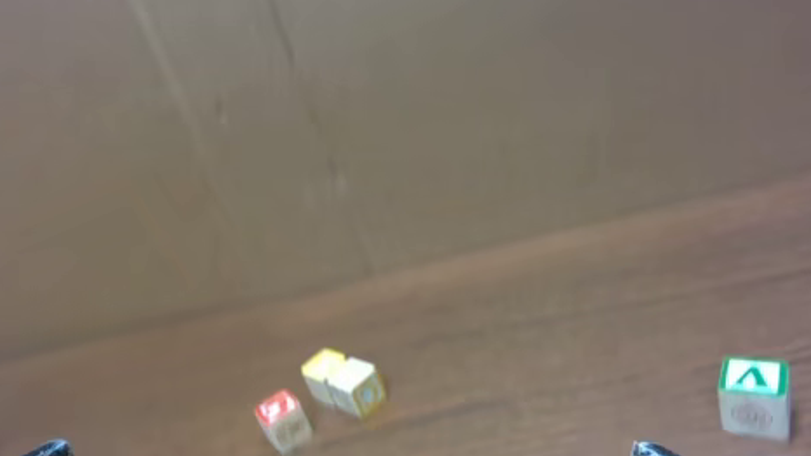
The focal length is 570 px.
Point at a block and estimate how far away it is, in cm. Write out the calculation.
Pixel: (754, 385)
Endpoints: (754, 359), (754, 435)
Apparent size = 435 − 359 = 76 px
Actual size ≈ 4.1 cm
Distance from the camera = focal length × actual size / apparent size = 570 × 4.1 / 76 = 30.8 cm
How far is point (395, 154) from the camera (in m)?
0.60
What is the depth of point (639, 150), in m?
0.55
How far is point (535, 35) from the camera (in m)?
0.53
